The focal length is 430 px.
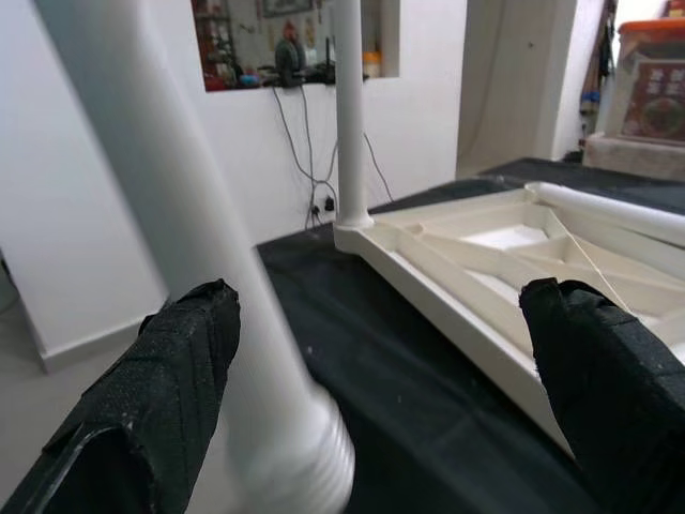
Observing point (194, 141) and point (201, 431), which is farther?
point (194, 141)

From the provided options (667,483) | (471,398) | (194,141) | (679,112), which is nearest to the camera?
(667,483)

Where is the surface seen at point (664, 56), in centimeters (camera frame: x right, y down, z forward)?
(65.3, -40.4, 87.4)

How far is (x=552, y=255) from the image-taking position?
18.28 inches

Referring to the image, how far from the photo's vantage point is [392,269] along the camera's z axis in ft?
1.367

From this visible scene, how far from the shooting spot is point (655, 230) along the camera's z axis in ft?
1.451

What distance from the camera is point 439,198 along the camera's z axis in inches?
26.93

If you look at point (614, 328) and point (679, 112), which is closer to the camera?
point (614, 328)

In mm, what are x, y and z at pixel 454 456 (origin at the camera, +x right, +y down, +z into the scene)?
(66, 117, 253)

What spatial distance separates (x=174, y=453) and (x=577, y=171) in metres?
0.960

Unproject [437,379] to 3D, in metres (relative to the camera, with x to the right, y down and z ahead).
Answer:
(0.067, 0.086, 0.303)

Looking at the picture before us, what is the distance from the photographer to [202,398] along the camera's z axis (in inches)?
3.16

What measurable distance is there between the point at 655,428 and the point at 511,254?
0.401m

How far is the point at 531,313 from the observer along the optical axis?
0.308ft

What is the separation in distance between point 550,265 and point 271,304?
33.7 cm

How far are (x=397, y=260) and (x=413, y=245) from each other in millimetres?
68

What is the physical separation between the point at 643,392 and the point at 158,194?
6.24 inches

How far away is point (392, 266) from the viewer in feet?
1.366

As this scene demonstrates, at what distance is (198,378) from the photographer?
7.9 cm

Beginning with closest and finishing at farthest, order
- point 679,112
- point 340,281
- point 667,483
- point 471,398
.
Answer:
point 667,483 → point 471,398 → point 340,281 → point 679,112

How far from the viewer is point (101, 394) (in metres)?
0.064

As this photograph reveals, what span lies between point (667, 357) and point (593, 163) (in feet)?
3.637

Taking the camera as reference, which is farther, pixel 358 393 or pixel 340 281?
pixel 340 281
